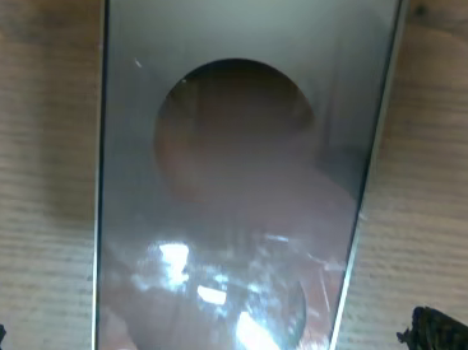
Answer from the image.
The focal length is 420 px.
Relative to where the gripper currently aims, the phone @ (x=232, y=185) lies 1 cm to the right and 2 cm up.
In the pointing direction, the distance still to close between the jaws and the phone @ (x=232, y=185) is 4 cm.
